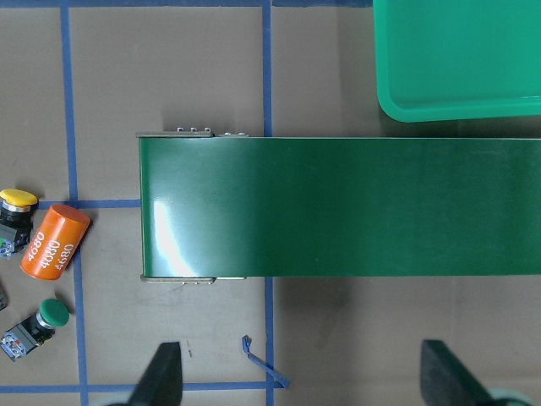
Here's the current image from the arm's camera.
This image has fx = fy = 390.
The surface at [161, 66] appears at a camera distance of 47 cm.
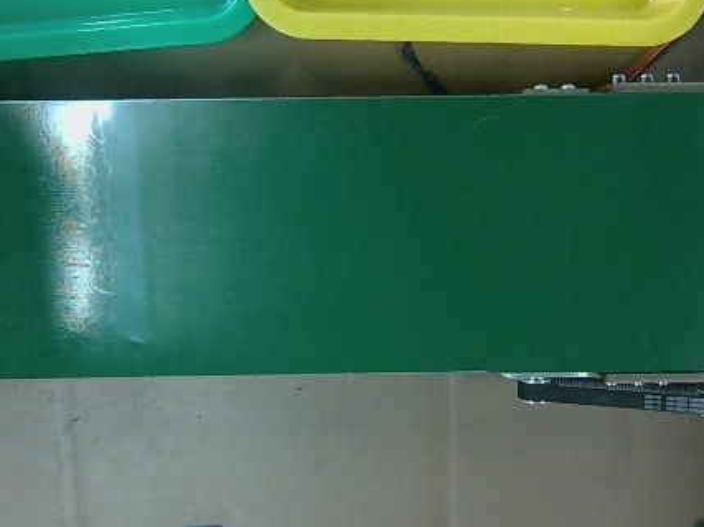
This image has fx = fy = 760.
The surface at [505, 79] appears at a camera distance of 46 cm.
